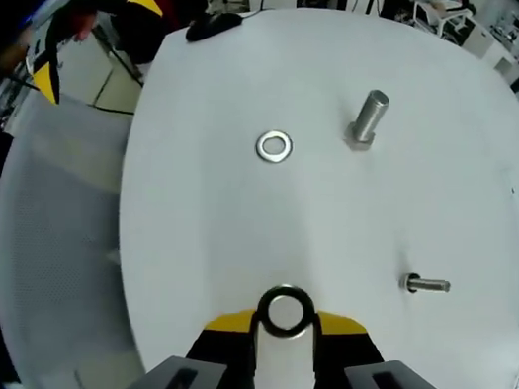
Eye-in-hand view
Question: If you crop this photo a little at a time from the top edge, which of the large bolt located at (369,117) or the held washer located at (286,290) gets cut off first?
Answer: The large bolt

Question: A tray lid slides in from the camera's right side. Which is hidden last: the held washer located at (286,290) or the large bolt located at (369,117)?
Answer: The held washer

Question: If the held washer located at (286,290) slides right in the image, does the sideways gap between it and the large bolt located at (369,117) get smaller?
Answer: Yes

